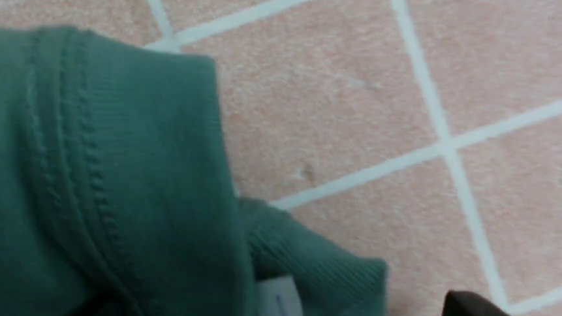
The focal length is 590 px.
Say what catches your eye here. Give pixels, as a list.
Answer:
- ribbed band [145,134]

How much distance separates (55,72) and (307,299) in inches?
2.31

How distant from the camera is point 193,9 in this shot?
0.400 feet

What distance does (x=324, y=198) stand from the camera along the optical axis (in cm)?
12.7

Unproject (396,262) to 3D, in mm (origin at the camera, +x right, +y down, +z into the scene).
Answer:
(25, 23, 131)

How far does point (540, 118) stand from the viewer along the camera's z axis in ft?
0.43

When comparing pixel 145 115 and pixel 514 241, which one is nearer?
pixel 145 115

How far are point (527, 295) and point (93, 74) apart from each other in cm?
10.3

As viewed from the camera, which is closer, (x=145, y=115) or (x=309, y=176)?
(x=145, y=115)

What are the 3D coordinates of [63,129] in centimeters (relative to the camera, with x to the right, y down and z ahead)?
(-3.3, -0.4, 9.0)

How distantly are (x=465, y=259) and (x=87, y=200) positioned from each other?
8.3 centimetres

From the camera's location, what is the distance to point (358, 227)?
12.9 centimetres

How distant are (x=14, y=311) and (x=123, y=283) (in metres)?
0.02

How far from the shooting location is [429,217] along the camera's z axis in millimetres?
130

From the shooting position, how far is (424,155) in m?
0.13

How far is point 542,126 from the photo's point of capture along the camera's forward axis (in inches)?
5.12

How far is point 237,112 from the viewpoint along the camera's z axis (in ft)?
0.41
